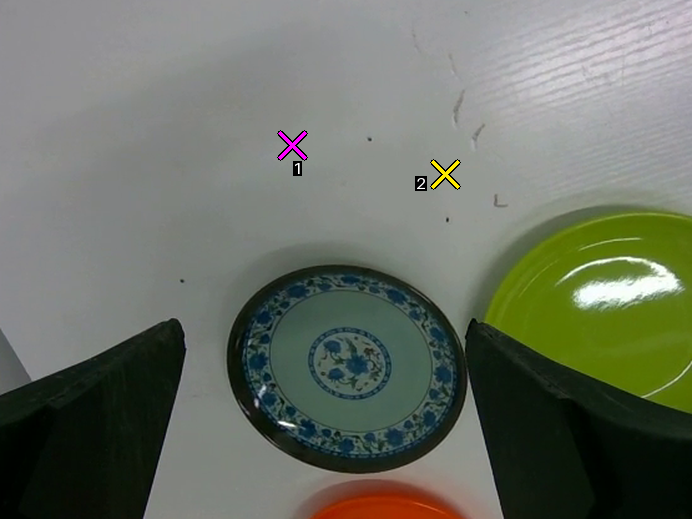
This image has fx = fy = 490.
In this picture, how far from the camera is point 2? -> 26.8 cm
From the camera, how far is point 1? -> 27.5 cm
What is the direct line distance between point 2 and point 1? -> 8.6 cm
